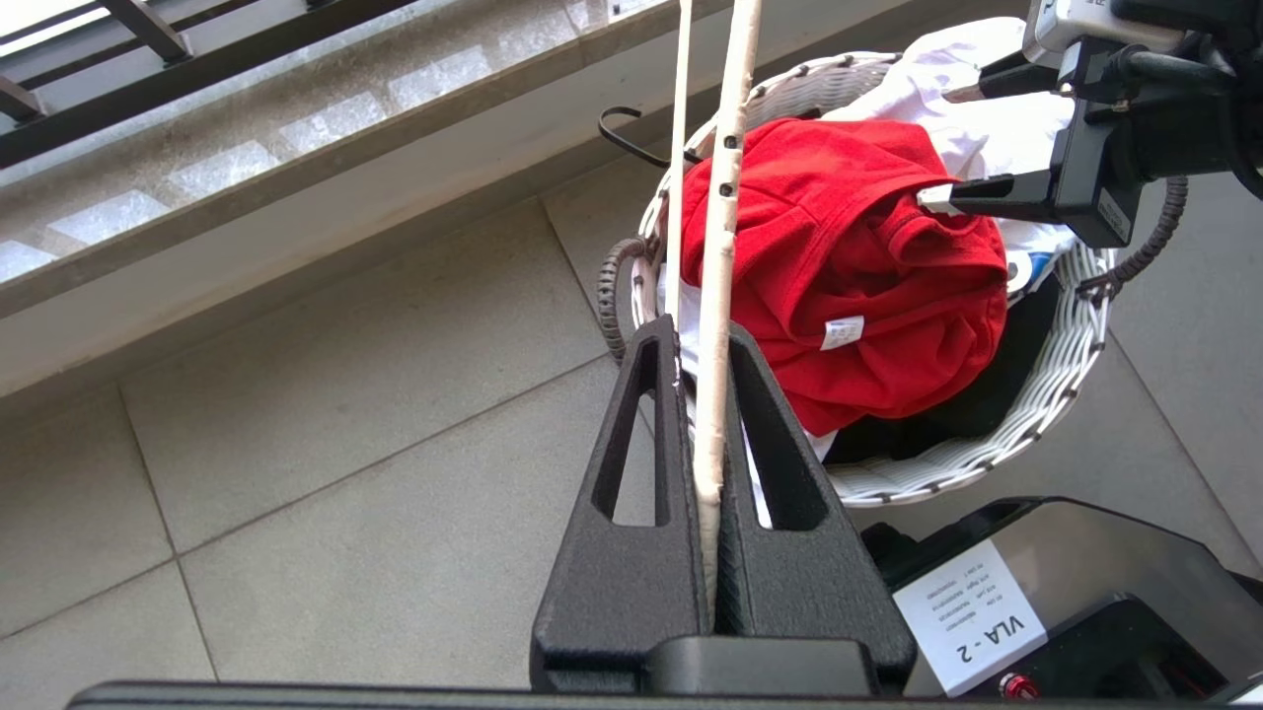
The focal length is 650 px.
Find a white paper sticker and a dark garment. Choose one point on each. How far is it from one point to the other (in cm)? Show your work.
White paper sticker: at (972, 628), depth ≈ 54.5 cm
Dark garment: at (996, 385), depth ≈ 53.5 cm
Gap across the image ≈ 20.9 cm
Depth gap = 54.5 − 53.5 = 1.0 cm
Total distance = √(gap across the image² + depth gap²) = √(20.9² + 1.0²) = 20.9 cm
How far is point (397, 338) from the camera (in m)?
0.855
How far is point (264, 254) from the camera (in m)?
0.723
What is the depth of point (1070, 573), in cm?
55.3
